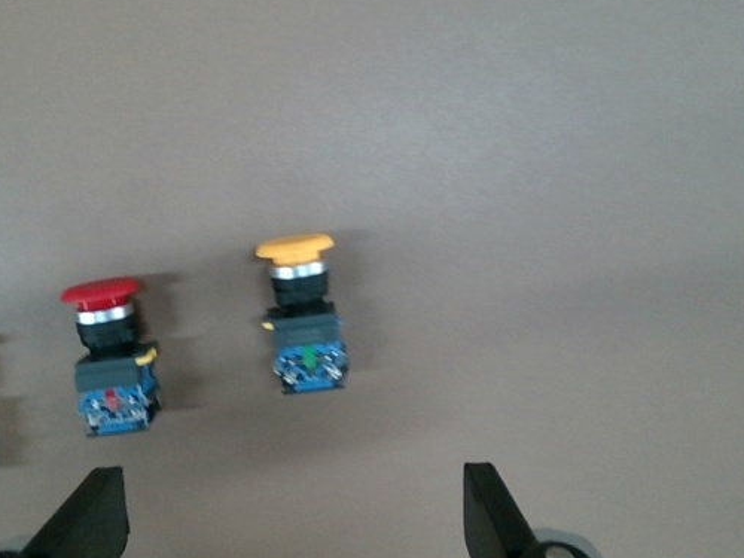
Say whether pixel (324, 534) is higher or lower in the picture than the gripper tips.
lower

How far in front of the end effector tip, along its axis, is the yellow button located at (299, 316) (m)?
0.129 meters

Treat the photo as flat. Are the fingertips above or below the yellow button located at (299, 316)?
below

